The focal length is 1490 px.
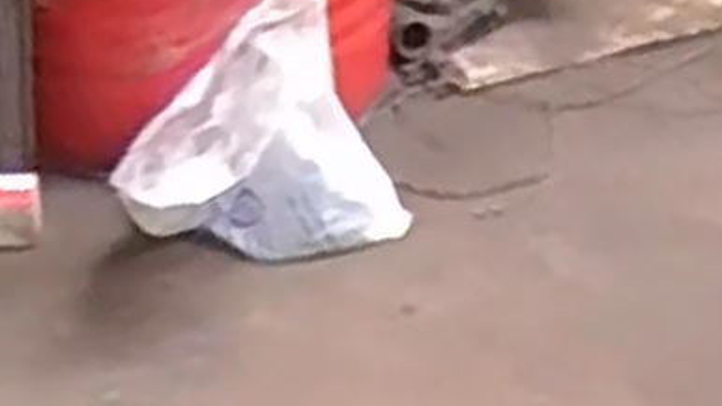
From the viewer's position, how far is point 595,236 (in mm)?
1676

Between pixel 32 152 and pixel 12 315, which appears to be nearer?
pixel 12 315

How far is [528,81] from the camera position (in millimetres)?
1976

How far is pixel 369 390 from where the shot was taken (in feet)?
4.59

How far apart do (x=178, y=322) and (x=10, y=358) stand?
162 millimetres

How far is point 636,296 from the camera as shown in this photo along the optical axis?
1586mm

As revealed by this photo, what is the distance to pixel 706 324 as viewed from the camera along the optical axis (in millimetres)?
1525

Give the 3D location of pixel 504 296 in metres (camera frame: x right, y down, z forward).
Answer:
(0.150, 0.098, 1.560)

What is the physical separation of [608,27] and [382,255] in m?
0.65

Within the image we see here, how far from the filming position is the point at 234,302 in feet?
4.89

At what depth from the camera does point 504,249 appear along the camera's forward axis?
5.402ft

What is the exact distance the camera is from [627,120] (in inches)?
74.64

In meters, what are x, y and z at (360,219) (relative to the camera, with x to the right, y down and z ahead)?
(-0.001, 0.018, 1.614)

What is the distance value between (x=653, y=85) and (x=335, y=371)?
2.508ft

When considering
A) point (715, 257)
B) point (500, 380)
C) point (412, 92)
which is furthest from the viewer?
point (412, 92)

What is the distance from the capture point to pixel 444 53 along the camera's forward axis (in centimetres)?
201.9

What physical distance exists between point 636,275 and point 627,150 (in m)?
0.26

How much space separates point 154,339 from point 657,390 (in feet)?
1.61

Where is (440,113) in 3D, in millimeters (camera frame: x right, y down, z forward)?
(102, -115, 1922)

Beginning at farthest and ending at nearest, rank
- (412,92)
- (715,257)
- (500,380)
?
1. (412,92)
2. (715,257)
3. (500,380)

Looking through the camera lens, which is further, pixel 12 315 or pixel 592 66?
pixel 592 66

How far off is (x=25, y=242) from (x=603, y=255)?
0.63 metres

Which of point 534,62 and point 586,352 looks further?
point 534,62
